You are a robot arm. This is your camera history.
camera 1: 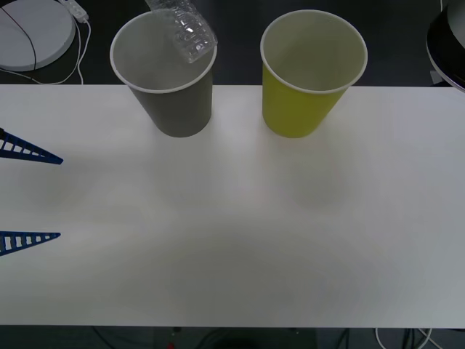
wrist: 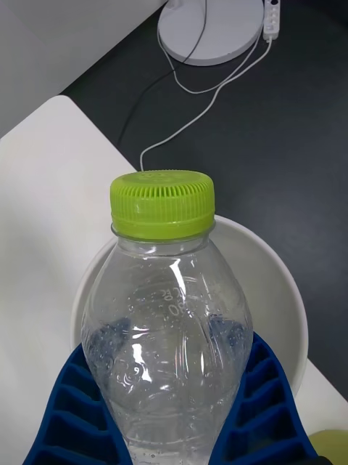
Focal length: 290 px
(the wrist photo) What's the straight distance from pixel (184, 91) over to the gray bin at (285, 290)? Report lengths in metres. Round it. 1.48
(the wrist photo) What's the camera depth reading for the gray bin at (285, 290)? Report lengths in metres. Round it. 0.25
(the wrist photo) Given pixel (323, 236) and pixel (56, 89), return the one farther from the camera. pixel (56, 89)
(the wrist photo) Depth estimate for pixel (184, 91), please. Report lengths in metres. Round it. 1.49
